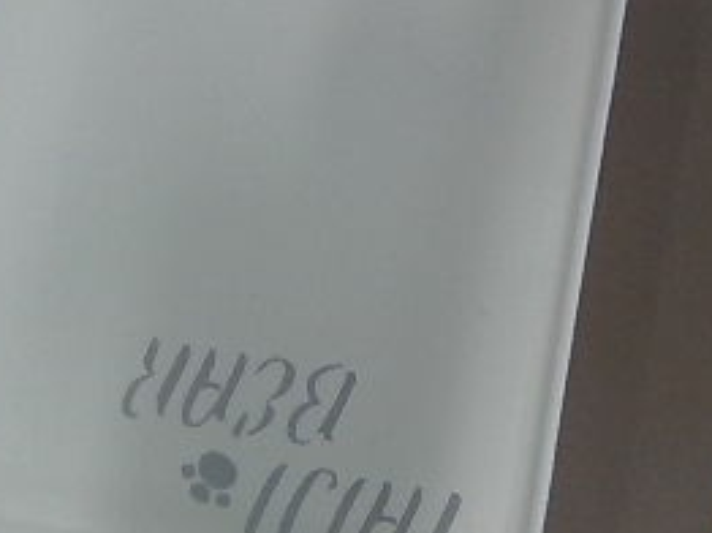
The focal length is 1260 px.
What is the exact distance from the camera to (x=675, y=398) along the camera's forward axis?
0.354 metres

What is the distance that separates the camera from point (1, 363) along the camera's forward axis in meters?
0.379

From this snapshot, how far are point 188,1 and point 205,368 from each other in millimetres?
107

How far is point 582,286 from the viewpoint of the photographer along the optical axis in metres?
0.355

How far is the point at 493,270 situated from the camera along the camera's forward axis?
1.173ft

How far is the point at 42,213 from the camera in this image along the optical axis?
0.374 metres

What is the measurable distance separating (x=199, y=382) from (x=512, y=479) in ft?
0.309

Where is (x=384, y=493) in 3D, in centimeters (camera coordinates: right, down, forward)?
(0.8, 6.5, 36.6)

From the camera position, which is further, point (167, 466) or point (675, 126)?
point (167, 466)

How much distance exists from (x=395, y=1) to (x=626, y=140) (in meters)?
0.077

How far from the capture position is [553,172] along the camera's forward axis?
0.353m

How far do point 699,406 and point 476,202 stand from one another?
85 mm

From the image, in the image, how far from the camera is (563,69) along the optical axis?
0.351 meters

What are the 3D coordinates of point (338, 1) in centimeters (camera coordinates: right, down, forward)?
(-0.5, -7.6, 35.8)

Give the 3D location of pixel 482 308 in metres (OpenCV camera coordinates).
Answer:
(0.036, 0.012, 0.358)

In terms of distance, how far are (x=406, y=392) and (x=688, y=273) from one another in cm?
8.7

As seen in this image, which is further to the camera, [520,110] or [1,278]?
[1,278]

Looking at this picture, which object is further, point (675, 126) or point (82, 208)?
point (82, 208)

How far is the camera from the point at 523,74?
1.156 ft

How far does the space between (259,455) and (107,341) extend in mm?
55

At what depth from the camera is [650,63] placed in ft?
1.144
